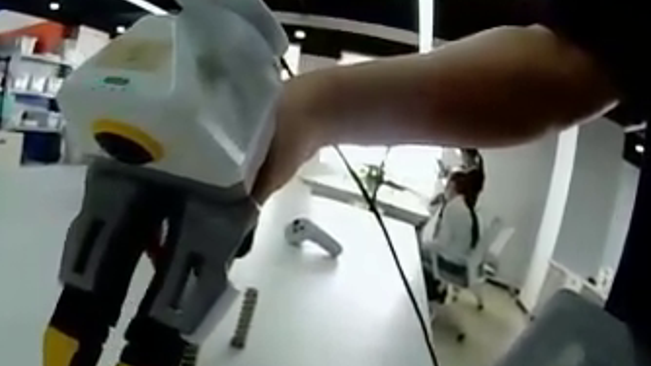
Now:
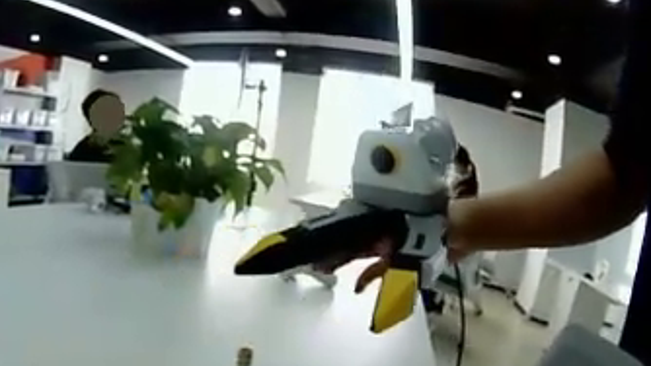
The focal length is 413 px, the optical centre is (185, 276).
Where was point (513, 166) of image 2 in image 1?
[524, 167]
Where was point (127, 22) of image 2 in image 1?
out of view
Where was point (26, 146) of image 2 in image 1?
[40, 113]
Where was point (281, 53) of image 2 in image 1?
[300, 34]
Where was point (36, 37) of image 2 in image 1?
[55, 6]
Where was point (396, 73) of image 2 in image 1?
hidden
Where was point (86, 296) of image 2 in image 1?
hidden
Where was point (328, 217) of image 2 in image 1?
moved
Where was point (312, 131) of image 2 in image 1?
hidden
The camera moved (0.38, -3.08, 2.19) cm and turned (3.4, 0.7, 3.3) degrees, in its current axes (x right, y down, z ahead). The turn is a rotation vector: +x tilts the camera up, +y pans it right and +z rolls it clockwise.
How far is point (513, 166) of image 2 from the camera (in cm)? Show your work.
In image 1: (524, 167)
Lens distortion: too large to triangulate
Depth: about 372.5 cm
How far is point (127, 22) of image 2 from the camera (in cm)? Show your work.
In image 1: out of view, so can't triangulate
Depth: about 484.4 cm
